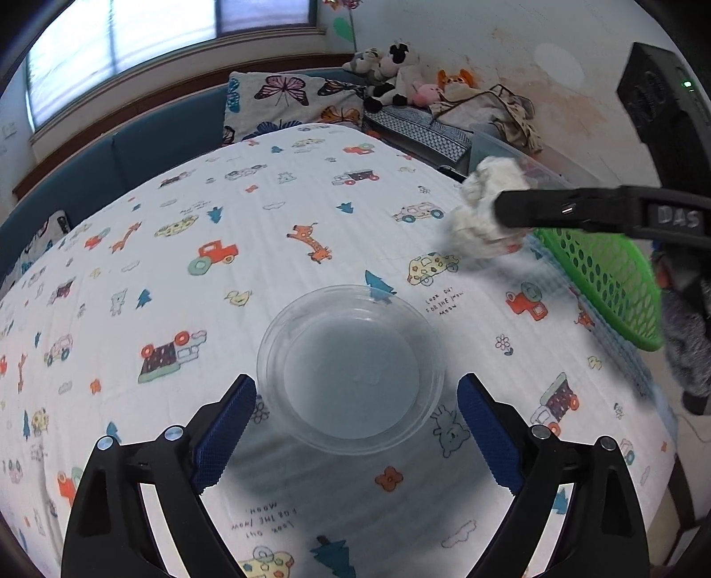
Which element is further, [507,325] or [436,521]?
[507,325]

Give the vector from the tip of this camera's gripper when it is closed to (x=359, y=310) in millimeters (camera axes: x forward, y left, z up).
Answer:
(43, -4, 30)

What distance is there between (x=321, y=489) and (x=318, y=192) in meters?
0.251

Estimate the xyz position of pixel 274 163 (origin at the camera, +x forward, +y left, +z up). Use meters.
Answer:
(0.306, 0.101, 0.177)

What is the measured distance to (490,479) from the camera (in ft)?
0.361

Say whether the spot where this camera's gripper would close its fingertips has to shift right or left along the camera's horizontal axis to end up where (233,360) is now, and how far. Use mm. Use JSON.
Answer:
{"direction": "left", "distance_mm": 71}

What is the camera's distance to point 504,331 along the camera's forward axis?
0.546ft

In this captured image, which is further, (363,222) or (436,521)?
(363,222)

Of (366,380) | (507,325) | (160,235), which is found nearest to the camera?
(366,380)

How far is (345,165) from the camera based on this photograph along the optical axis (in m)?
0.300

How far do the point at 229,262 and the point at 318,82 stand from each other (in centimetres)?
108.5

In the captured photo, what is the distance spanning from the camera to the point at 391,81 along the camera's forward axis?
0.913m

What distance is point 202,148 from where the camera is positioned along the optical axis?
0.821 metres

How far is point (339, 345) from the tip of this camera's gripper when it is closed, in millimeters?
31

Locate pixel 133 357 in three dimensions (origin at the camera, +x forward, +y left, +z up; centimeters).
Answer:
(14.2, 15.3, -3.8)

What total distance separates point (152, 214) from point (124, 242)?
0.050 metres

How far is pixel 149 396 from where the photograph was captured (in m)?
0.128

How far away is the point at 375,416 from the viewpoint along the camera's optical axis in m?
0.134

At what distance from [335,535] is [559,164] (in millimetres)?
1106

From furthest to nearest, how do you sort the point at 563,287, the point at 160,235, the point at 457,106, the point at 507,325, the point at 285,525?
the point at 457,106 → the point at 160,235 → the point at 563,287 → the point at 507,325 → the point at 285,525

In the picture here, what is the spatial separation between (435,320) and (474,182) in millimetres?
90

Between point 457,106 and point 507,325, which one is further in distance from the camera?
point 457,106

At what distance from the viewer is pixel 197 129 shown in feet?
2.508

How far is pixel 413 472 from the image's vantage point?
0.379 feet

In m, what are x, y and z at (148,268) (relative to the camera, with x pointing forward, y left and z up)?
(0.192, 0.183, 0.030)

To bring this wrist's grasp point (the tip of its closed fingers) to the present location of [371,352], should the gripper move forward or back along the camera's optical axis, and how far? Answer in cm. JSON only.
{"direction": "forward", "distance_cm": 2.6}

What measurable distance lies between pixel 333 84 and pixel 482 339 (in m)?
1.198
